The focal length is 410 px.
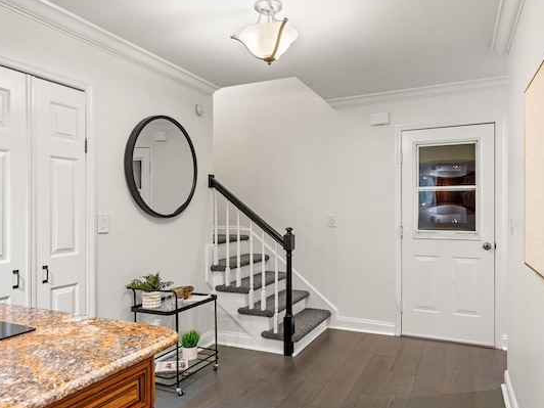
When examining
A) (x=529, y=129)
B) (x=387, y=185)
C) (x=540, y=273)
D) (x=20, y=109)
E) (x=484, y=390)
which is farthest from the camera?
(x=387, y=185)

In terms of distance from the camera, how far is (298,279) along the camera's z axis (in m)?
4.41

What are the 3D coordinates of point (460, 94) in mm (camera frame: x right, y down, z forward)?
(1703, -987, 3737)

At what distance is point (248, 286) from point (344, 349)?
99cm

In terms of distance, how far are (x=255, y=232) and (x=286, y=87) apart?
1.61 meters

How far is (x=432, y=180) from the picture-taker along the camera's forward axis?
152 inches

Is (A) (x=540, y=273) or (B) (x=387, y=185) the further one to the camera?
(B) (x=387, y=185)

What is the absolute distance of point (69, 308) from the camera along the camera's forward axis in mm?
2432

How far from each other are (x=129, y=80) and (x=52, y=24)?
63cm

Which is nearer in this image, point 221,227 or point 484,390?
point 484,390

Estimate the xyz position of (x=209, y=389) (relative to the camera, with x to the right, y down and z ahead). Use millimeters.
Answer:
(-420, 1238, 2751)

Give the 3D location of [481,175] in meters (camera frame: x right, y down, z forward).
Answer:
(1.85, -0.25, 3.65)

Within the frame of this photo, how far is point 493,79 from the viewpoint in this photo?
11.7ft

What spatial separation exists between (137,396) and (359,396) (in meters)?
1.95

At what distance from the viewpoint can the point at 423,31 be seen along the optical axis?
2.61m

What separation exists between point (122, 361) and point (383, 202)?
11.0 feet

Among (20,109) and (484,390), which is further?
(484,390)

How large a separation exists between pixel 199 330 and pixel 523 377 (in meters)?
2.44

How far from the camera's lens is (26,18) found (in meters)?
2.22

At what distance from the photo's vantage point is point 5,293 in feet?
6.86

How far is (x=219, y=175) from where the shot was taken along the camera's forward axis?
4.78 metres

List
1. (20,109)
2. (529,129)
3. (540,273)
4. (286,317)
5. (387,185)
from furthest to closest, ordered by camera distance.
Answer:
(387,185)
(286,317)
(20,109)
(529,129)
(540,273)

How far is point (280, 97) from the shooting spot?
14.7ft
